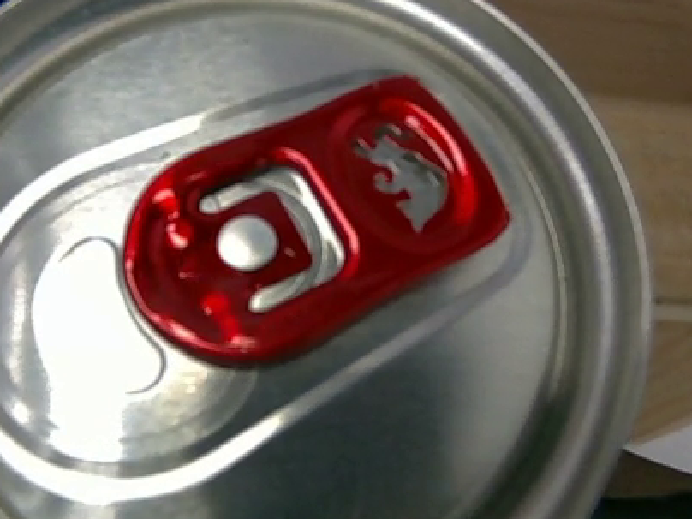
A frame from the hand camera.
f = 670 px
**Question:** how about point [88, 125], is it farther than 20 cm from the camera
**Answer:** no

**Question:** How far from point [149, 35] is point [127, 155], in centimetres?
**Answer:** approximately 2.0 cm

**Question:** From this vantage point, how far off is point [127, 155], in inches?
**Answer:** approximately 3.3 in

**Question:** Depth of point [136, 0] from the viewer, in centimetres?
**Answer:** approximately 9.3 cm

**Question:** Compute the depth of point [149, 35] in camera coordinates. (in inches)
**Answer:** approximately 3.7 in

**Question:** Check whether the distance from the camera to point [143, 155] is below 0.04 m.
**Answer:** no

